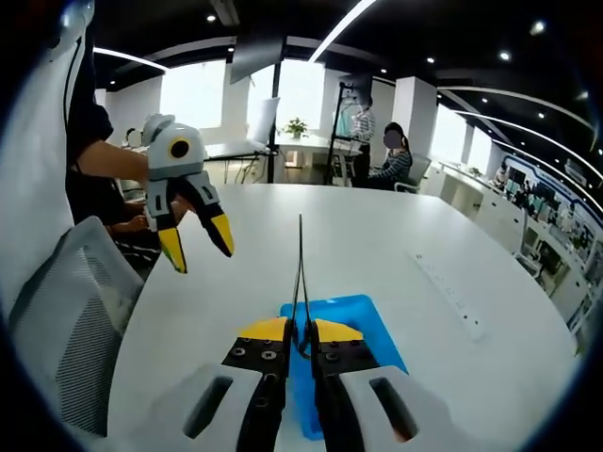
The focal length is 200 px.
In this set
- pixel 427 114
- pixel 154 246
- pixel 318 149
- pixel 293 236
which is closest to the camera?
pixel 293 236

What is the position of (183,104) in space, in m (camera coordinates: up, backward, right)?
(2.780, -3.191, -2.657)

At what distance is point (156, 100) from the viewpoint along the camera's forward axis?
285.1 cm

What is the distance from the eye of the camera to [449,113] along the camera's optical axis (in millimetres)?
3428

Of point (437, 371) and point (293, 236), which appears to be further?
point (293, 236)

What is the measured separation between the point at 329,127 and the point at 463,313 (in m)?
4.382

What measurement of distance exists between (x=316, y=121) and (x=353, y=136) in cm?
249.9

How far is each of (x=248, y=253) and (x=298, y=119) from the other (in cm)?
315.9

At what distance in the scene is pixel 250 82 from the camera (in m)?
3.289

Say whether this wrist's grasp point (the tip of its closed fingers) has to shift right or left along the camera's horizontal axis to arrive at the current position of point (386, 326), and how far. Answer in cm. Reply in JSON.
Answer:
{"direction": "right", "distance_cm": 12.7}

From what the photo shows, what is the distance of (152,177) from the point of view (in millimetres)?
186

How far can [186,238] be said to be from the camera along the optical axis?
405 mm

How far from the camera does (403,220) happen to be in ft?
1.973

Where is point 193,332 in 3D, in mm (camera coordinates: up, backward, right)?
(-143, -220, -152)

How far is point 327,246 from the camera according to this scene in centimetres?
44.0

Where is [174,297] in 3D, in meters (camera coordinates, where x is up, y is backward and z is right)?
(-0.110, -0.264, -0.209)

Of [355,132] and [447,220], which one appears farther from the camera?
[355,132]

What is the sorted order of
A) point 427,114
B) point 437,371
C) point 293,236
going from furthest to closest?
point 427,114, point 293,236, point 437,371

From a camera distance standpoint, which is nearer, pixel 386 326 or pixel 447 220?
pixel 386 326

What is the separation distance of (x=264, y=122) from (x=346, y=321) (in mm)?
862

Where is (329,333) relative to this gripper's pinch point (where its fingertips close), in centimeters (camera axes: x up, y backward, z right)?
(1.1, 3.8, 0.9)

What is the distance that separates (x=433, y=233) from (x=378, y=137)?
417.9 cm

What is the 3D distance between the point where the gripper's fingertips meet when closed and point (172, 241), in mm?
147

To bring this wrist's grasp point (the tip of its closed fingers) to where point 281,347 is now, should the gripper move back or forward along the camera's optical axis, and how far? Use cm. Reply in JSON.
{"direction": "back", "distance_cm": 5.0}

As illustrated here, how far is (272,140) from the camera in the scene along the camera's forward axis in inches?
36.46

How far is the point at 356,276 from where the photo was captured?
1.187ft

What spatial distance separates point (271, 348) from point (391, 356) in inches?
7.25
